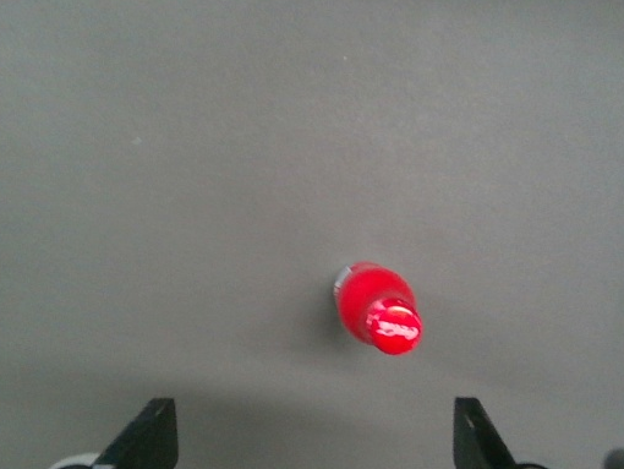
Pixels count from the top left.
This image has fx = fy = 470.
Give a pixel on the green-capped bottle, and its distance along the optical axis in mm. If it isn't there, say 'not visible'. not visible
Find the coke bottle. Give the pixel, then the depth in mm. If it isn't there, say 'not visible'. column 379, row 306, 246 mm
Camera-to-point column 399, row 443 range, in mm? Roughly 423 mm.
